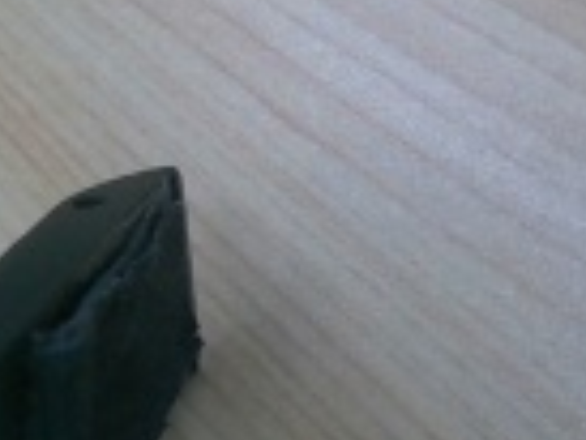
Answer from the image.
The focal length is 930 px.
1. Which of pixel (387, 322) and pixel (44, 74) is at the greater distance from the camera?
pixel (44, 74)
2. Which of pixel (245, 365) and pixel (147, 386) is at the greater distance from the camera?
pixel (245, 365)
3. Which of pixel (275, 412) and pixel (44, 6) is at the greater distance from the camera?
pixel (44, 6)
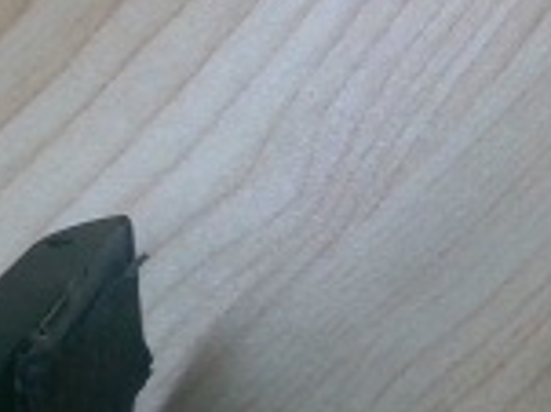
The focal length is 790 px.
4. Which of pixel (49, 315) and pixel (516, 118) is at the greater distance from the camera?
pixel (516, 118)
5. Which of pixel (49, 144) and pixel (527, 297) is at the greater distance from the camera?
pixel (49, 144)
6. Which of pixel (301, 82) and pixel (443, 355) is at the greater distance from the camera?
pixel (301, 82)
